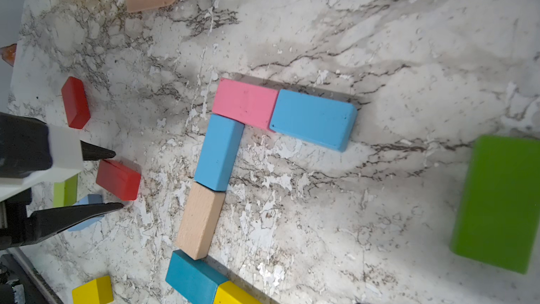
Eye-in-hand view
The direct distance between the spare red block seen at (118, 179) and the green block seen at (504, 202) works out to 32.7 cm.
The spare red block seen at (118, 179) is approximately 3.6 cm in width.
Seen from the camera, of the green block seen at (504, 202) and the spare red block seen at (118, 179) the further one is the spare red block.
